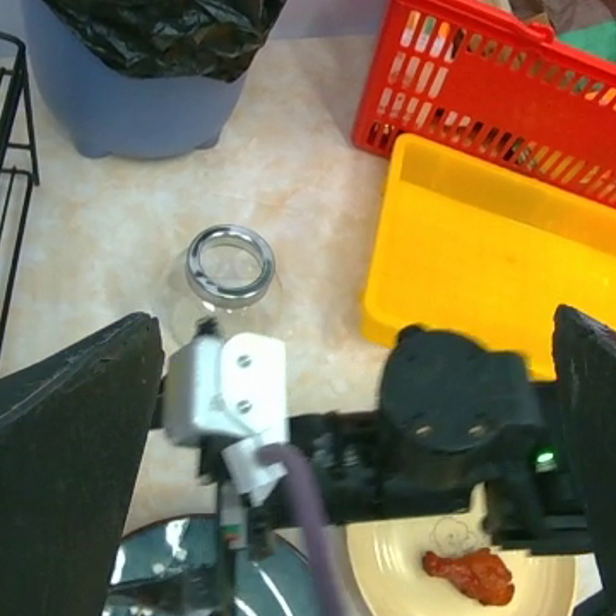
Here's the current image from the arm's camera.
Does the right half of the photo contain less or more of the cream plate at 418,608 than the left half?
[A] more [B] less
[A] more
If the camera had to face away from the cream plate at 418,608, which way would it rotate, right or left?
[A] right [B] left
[B] left
